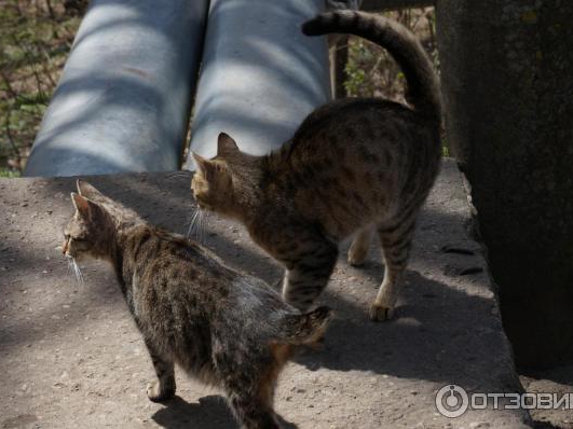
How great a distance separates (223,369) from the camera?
11.6 feet

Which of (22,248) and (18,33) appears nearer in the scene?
(22,248)

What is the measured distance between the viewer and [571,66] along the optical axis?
533 centimetres

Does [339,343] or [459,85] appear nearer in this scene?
[339,343]

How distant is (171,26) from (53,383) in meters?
3.33

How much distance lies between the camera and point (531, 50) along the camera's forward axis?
208 inches

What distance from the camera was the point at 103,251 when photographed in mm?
4306

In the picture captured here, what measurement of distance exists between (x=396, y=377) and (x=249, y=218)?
3.52 feet

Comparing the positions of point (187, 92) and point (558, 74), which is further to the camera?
point (187, 92)

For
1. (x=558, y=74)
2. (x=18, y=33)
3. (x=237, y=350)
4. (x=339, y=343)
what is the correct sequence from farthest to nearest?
1. (x=18, y=33)
2. (x=558, y=74)
3. (x=339, y=343)
4. (x=237, y=350)

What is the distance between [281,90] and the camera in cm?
620

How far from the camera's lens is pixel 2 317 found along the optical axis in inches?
181

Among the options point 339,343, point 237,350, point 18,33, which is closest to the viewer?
point 237,350

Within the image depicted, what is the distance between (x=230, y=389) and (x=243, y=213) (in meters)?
1.31

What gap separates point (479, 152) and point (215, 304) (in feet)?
8.38

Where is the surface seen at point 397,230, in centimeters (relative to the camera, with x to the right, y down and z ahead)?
(53, 7, 468)

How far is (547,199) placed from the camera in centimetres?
561

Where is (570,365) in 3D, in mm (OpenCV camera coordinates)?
(1703, 910, 5887)

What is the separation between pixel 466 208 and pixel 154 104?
2079 mm

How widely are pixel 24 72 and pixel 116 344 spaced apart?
7.85 m

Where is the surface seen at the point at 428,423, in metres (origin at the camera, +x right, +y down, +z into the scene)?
(0.55, 0.81, 3.79)

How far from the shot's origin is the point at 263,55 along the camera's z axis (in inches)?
254

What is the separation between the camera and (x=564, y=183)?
18.3ft
